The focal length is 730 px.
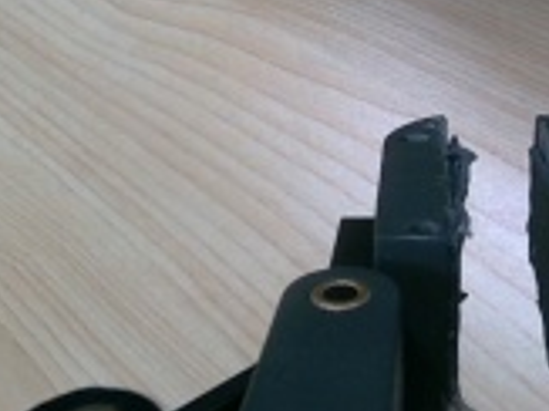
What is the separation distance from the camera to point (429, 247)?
7.7 centimetres

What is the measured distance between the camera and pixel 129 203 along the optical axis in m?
0.234

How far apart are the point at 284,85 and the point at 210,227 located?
0.048m

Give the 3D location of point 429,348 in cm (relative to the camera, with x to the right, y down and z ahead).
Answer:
(1.7, 1.6, 8.0)

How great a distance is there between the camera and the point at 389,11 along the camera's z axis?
8.61 inches

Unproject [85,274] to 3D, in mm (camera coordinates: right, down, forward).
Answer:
(-52, 19, 230)

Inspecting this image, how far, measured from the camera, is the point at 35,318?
0.232m

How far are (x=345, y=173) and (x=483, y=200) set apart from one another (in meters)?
0.041

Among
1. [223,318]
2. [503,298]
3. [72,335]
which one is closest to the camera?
[503,298]

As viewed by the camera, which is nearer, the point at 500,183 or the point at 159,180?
the point at 500,183

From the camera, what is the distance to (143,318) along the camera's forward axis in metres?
0.214

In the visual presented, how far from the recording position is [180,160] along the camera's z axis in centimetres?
23.2

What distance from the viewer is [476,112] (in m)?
0.191

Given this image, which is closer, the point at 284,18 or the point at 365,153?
the point at 365,153

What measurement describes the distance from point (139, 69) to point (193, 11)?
26 millimetres

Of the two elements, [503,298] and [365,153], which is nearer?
[503,298]

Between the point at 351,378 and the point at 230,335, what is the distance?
13.9cm

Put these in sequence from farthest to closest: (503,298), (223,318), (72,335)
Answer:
(72,335) → (223,318) → (503,298)

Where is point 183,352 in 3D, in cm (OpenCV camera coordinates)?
(-2.2, 3.8, 20.4)

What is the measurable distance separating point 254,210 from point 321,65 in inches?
1.92

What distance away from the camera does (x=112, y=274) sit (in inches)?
8.88

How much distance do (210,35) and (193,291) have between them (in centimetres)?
8.8

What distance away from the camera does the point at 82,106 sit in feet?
0.858
